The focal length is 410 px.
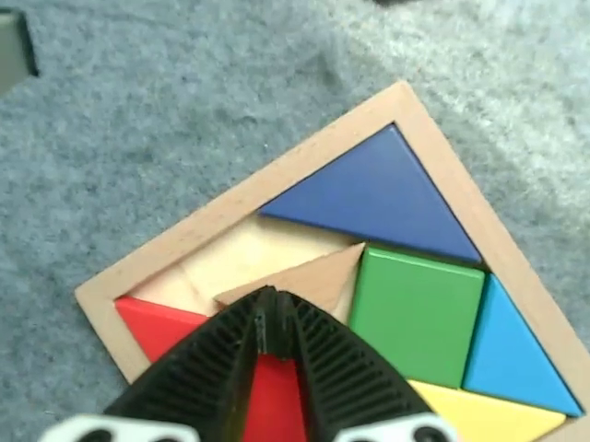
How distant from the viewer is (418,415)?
0.077 m

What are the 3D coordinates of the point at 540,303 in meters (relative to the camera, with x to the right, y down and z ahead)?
(0.067, 0.023, 0.119)

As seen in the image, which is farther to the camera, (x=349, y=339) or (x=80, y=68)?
(x=80, y=68)

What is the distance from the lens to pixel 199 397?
8.2cm

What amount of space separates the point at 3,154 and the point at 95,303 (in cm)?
6.0

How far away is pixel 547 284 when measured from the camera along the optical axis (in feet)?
0.416

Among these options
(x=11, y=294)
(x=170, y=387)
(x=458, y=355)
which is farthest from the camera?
(x=11, y=294)

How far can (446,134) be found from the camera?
0.422ft

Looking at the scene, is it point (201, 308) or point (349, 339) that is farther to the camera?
point (201, 308)

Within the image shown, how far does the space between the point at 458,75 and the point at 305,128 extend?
1.95 inches

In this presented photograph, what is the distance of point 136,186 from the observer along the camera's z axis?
0.135 meters

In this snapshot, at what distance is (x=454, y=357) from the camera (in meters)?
0.119

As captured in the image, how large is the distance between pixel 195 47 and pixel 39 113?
0.057 m

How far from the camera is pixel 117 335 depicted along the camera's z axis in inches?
5.04

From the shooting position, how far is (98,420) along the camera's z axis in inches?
2.78

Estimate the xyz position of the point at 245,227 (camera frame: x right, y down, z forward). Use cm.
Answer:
(-1.9, 0.2, 13.1)

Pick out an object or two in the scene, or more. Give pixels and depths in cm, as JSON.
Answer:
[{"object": "wooden tray", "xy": [230, 217], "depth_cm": 12.6}]

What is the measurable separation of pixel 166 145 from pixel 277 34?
0.050 metres
